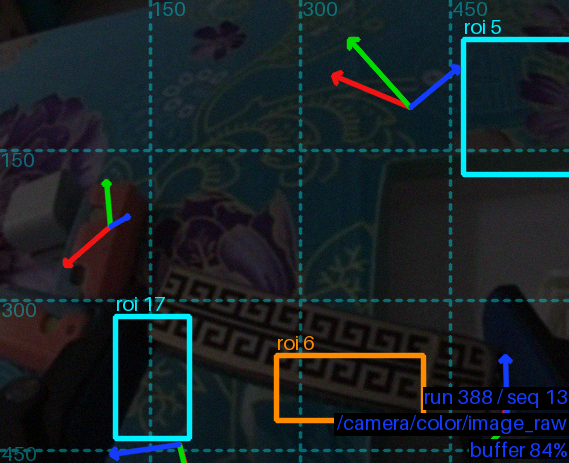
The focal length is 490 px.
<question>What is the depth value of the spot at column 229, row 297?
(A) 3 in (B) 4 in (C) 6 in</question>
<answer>(B) 4 in</answer>
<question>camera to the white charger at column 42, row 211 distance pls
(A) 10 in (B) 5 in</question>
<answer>(A) 10 in</answer>
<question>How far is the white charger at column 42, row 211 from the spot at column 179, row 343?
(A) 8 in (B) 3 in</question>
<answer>(A) 8 in</answer>
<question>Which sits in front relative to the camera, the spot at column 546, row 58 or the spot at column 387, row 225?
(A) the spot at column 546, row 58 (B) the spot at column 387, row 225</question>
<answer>(B) the spot at column 387, row 225</answer>
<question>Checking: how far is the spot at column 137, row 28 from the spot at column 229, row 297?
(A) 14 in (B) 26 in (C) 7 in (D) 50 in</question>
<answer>(A) 14 in</answer>
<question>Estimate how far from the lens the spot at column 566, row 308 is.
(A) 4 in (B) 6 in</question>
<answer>(B) 6 in</answer>
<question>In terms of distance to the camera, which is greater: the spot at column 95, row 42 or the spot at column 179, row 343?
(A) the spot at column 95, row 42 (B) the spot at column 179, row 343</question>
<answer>(A) the spot at column 95, row 42</answer>
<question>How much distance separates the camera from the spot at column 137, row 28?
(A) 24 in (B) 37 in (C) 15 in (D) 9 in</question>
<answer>(C) 15 in</answer>
